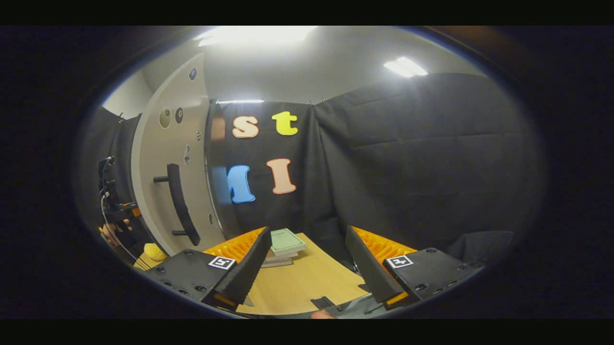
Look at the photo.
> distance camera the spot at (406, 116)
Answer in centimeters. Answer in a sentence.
Looking through the camera, the spot at (406, 116) is about 60.4 centimeters away.
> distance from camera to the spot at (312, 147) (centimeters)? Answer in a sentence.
From the viewpoint of this photo, the spot at (312, 147) is 116.1 centimeters away.
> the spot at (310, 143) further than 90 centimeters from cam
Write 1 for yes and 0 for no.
1
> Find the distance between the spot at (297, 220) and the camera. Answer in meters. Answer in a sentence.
The camera sees the spot at (297, 220) at a depth of 1.186 meters.
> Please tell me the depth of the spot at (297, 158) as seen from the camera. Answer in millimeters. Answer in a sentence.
The depth of the spot at (297, 158) is 1149 millimeters.
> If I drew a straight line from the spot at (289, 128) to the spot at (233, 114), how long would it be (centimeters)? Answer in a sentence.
Measured point to point, the spot at (289, 128) and the spot at (233, 114) are 45.3 centimeters apart.
